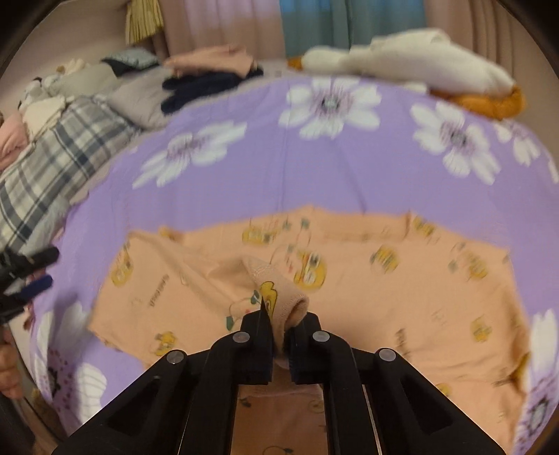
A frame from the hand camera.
**Question:** depth check: the spot at 196,73 vs the spot at 247,362, which is farther
**Answer:** the spot at 196,73

**Question:** Let me know the depth of the spot at 149,303.
**Answer:** around 0.162 m

**Question:** How far would I have to move to get from the spot at 196,73 to the spot at 421,210 in a straight line?
**Answer:** around 0.681 m

**Question:** Between the spot at 421,210 and the spot at 263,378, which is nearer the lens?
**Answer:** the spot at 263,378

**Question:** distance camera the spot at 130,354
**Answer:** around 0.145 m

**Question:** Work out how far the spot at 292,269 is from the camera's viewpoint.
**Answer:** around 0.187 m

